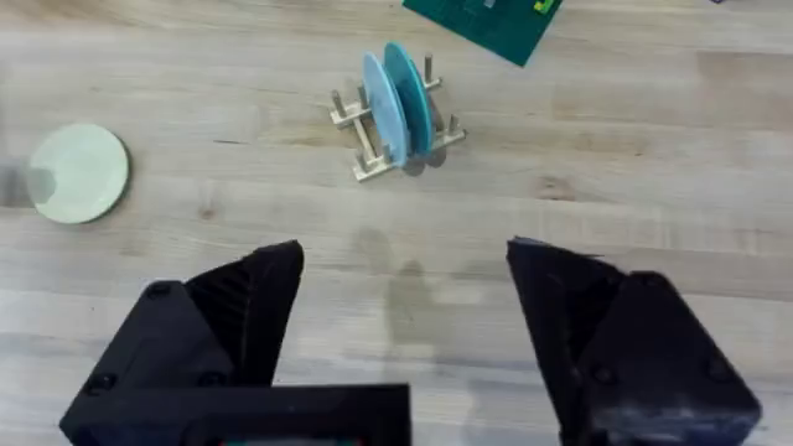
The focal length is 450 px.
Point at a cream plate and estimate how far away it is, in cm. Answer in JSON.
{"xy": [78, 172], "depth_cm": 51.1}
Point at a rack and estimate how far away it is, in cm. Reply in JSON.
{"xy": [376, 166], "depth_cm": 48.7}
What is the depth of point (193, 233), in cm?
49.8
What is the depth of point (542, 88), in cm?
51.0
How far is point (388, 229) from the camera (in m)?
0.490
